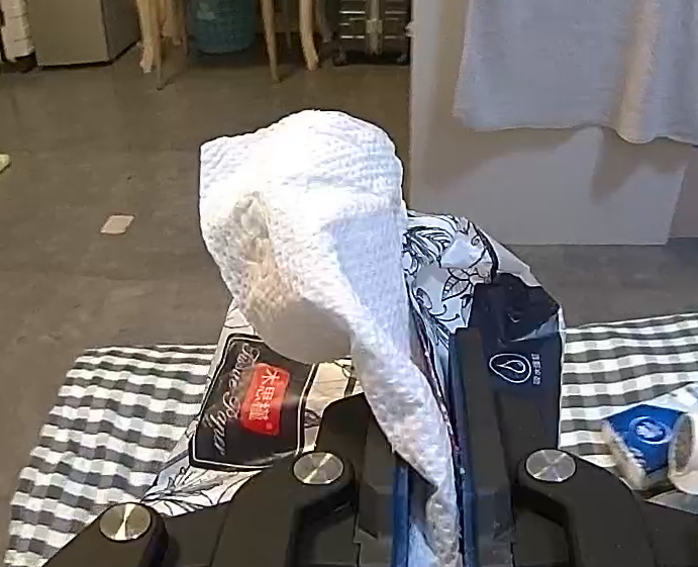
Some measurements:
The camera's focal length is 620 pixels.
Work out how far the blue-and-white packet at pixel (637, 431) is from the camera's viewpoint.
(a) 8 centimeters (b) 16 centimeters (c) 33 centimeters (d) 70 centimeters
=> c
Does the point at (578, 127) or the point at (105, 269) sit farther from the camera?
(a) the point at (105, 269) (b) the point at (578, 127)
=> a
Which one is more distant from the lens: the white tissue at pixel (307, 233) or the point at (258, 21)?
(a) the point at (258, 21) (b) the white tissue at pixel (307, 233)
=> a
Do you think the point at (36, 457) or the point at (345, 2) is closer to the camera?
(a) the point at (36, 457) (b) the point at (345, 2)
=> a
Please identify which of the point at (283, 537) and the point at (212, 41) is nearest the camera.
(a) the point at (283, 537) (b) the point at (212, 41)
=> a
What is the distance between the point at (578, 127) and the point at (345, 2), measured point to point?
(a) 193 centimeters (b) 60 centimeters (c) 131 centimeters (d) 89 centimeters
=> c
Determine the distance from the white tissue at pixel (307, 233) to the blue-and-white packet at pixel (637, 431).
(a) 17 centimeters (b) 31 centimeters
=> b
